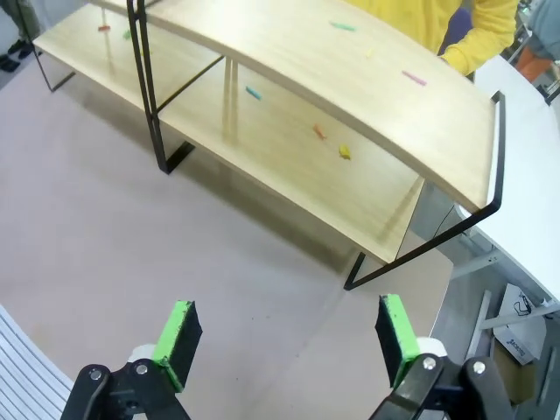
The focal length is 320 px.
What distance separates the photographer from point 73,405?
0.065 meters

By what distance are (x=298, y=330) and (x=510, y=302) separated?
5.688 feet

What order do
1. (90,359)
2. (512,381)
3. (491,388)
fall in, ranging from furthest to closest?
(512,381) → (90,359) → (491,388)

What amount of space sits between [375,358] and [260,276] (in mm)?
257

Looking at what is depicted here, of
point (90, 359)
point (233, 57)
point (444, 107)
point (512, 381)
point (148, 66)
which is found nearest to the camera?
point (233, 57)

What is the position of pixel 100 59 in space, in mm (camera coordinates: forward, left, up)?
(454, 322, 281)

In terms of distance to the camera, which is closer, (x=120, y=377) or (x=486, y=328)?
(x=120, y=377)

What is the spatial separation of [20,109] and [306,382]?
87.2 cm

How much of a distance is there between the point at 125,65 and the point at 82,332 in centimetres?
45.9

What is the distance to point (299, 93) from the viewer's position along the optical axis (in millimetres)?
266

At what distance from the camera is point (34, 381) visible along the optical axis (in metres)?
0.471

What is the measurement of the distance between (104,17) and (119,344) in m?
0.644

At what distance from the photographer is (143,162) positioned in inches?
22.44

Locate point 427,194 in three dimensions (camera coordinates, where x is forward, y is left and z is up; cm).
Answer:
(180.7, -91.4, 13.4)

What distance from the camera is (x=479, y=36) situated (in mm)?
556

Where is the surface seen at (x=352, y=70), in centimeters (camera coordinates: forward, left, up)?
(27.9, -7.1, 14.2)

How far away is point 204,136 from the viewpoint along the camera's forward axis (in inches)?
16.81

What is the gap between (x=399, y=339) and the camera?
98 mm

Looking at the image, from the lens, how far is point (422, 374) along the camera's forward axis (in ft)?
0.257

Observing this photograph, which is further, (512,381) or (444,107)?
(512,381)

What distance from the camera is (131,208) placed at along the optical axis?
1.743 ft

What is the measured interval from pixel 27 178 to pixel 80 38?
0.306 meters
